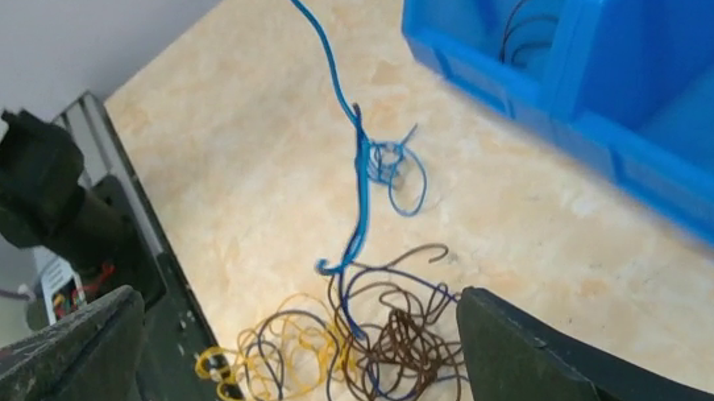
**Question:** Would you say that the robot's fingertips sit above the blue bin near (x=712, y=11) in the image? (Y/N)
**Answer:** N

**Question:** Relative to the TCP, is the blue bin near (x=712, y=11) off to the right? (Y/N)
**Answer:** Y

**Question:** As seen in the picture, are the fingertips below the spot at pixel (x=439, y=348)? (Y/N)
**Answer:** N

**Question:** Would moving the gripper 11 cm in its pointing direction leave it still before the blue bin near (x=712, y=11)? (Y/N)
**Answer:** Y

